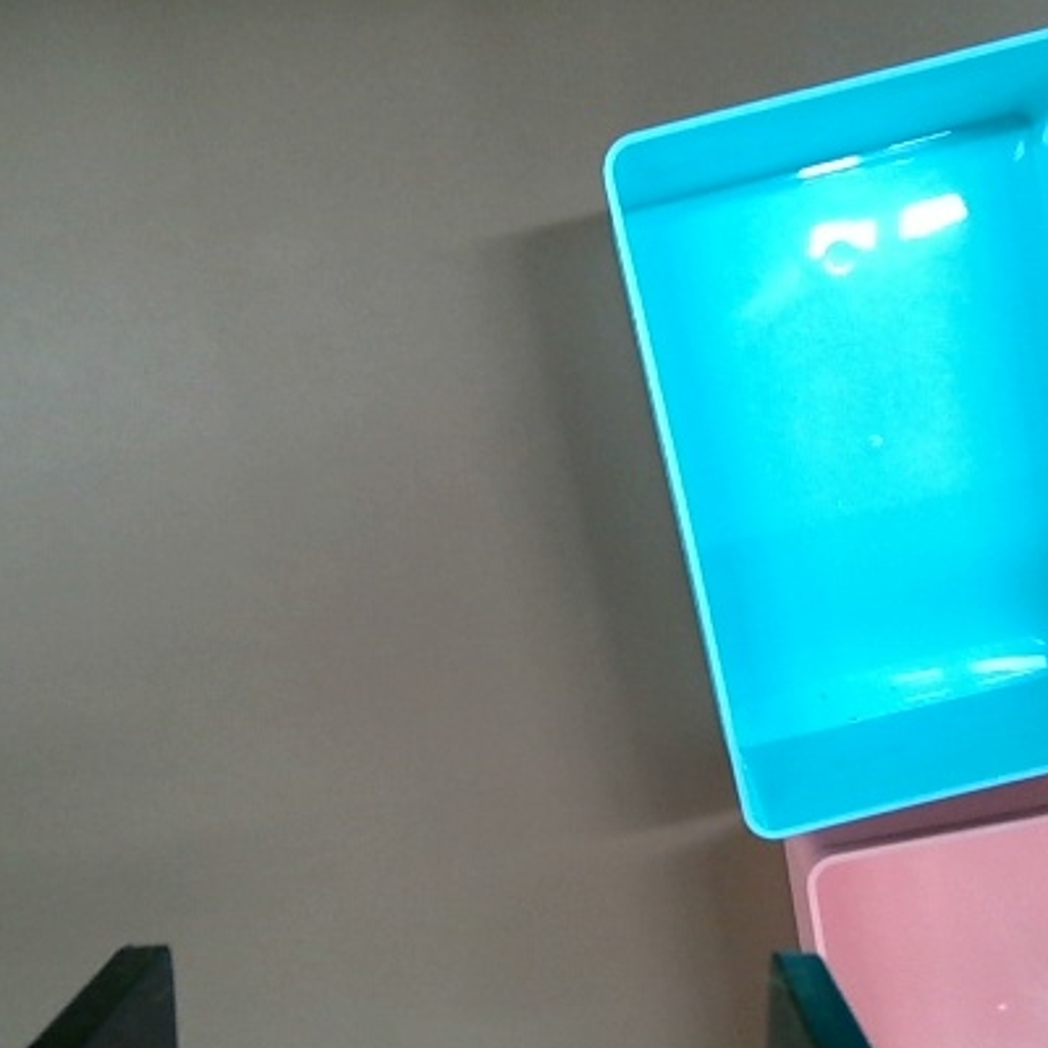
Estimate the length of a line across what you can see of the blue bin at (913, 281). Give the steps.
Real span: about 31.6 cm
Edges: (879, 75), (1033, 774)
Span in pixels = sqrt((1033 - 879)^2 + (774 - 75)^2) = 716 px
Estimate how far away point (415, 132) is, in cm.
50.9
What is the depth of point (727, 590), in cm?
55.5
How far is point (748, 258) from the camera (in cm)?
52.3
